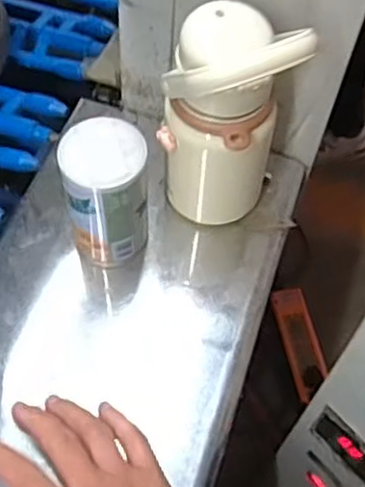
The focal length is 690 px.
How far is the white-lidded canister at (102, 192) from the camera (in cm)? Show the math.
Opposite edges: (89, 117), (122, 264)
True size ≈ 12.1 cm
Size in the image = √((122 - 89)² + (264 - 117)²) = 151 px
Depth = focal length · true size / size in the image = 690 · 12.1 / 151 = 55.3 cm
